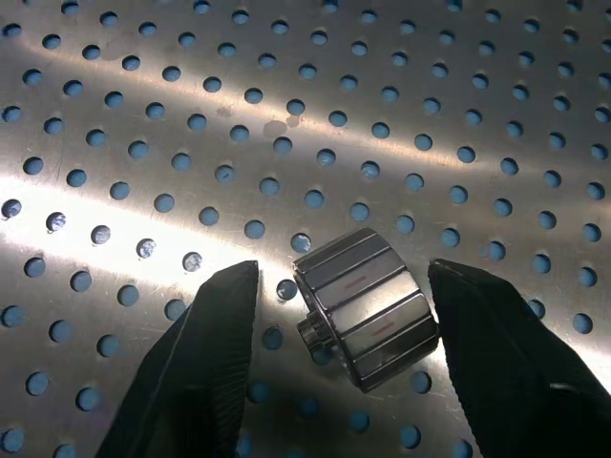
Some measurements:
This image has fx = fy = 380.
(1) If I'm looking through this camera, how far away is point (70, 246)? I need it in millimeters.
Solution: 123
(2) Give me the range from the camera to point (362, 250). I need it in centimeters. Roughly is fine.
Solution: 10
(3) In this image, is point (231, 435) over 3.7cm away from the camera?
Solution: Yes
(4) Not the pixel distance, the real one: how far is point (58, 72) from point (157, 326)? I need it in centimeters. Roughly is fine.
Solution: 10
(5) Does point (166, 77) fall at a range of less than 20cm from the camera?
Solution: Yes
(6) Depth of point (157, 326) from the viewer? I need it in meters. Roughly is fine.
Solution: 0.12
